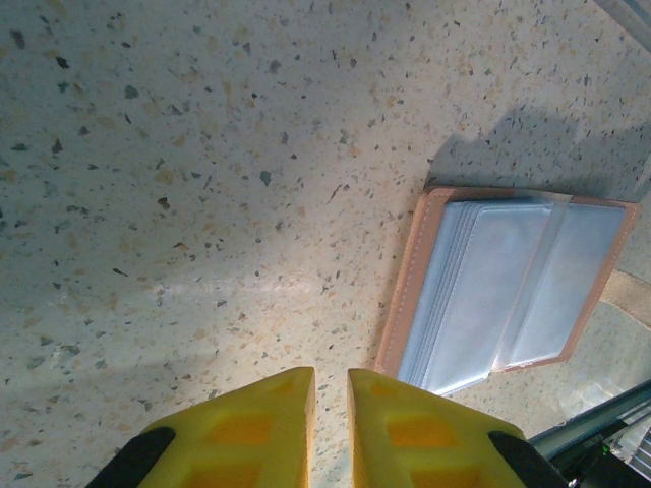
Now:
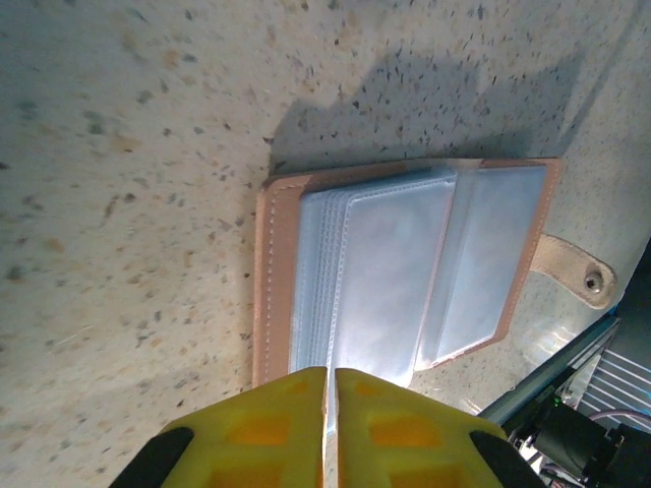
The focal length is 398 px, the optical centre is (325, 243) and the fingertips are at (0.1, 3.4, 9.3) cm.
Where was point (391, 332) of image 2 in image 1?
[483, 326]
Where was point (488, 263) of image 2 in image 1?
[565, 286]
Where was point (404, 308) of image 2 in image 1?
[496, 308]
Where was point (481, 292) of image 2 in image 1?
[555, 310]
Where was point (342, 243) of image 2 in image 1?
[468, 242]
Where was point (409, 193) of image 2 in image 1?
[518, 213]
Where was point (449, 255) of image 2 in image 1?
[535, 271]
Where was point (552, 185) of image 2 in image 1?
[628, 227]
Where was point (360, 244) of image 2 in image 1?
[479, 246]
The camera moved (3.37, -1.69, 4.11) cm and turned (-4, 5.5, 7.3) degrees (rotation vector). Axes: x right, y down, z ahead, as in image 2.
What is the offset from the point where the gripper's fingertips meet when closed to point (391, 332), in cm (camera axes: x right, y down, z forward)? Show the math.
In image 1: (483, 326)
Lens distortion: small
Without the rotation = (483, 326) rotated by (4, -5.5, -7.3) degrees = (446, 278)
Parallax in x = 446 − 391 = 55 px
Pixels from centre = 446 − 325 = 121 px
Depth = (focal length × move right − pixels from centre × move ahead) ÷ parallax = (398 × 3.37 − 121 × 4.11) ÷ 55 = (1341.26 − 497.31) ÷ 55 = 843.95 ÷ 55 = 15.3 cm
Right of the camera = (x − centre x) × depth ÷ focal length = (391 − 325) × 15.3 ÷ 398 = 2.5 cm
Down from the camera = (y − centre y) × depth ÷ focal length = (332 − 243) × 15.3 ÷ 398 = 3.4 cm
Offset = (right, down, depth) − fingertips = (2.5, 3.4, 15.3) − (0.1, 3.4, 9.3) = (2.4, 0.0, 6.0) cm
Would the fingertips close on that exact spot? no
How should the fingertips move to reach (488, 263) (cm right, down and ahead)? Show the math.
In image 1: (565, 286)
Lens distortion: small
Without the rotation = (565, 286) rotated by (4, -5.5, -7.3) degrees = (517, 230)
Parallax in y = 230 − 263 = -33 px
Pixels from centre = 230 − 243 = -13 px
Depth = (focal length × move down − pixels from centre × move ahead) ÷ parallax = (398 × (-1.69) − (-13) × 4.11) ÷ (-33) = (-672.62 − (-53.43)) ÷ (-33) = -619.19 ÷ (-33) = 18.8 cm
Right of the camera = (x − centre x) × depth ÷ focal length = (488 − 325) × 18.8 ÷ 398 = 7.7 cm
Down from the camera = (y − centre y) × depth ÷ focal length = (263 − 243) × 18.8 ÷ 398 = 0.9 cm
Offset = (right, down, depth) − fingertips = (7.7, 0.9, 18.8) − (0.1, 3.4, 9.3) = (7.6, -2.5, 9.5) cm
Would the fingertips close on that exact spot? no
